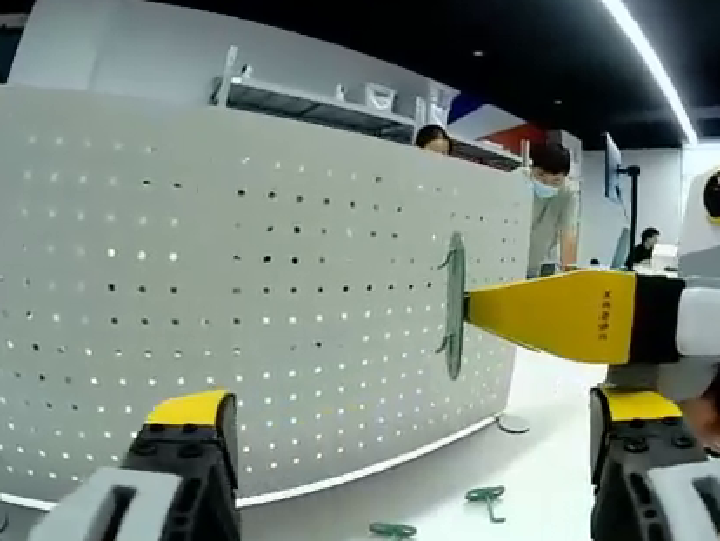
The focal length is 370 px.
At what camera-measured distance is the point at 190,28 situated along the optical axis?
85.26 inches

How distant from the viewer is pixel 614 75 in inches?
107.44

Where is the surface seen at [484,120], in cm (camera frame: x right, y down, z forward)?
(143.9, -174.3, 387.8)

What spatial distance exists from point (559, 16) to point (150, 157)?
3.13 metres

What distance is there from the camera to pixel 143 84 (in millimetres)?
2099

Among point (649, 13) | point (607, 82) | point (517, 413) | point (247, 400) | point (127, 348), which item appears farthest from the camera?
point (607, 82)

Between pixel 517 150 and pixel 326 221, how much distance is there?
4.64 m

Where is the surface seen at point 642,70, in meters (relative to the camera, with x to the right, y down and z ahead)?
(2.827, -1.964, 2.478)

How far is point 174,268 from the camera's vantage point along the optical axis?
0.845ft

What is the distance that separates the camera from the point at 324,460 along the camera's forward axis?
35.8 centimetres

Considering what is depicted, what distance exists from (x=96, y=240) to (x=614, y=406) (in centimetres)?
30.7

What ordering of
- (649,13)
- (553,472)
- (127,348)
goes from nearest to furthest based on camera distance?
(127,348) → (553,472) → (649,13)

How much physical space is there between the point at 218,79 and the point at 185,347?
107.32 inches

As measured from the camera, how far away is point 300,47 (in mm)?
2652

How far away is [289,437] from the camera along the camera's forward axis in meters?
0.33

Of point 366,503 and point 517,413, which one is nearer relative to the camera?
point 366,503

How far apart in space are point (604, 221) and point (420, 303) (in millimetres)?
5349

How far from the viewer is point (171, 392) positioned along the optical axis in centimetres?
26.8

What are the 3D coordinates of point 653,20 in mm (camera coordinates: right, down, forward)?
(2319, -1966, 1711)

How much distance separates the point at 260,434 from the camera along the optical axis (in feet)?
1.04

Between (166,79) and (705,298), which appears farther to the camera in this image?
(166,79)

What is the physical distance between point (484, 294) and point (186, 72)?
292.7cm

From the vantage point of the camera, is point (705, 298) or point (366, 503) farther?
point (366, 503)
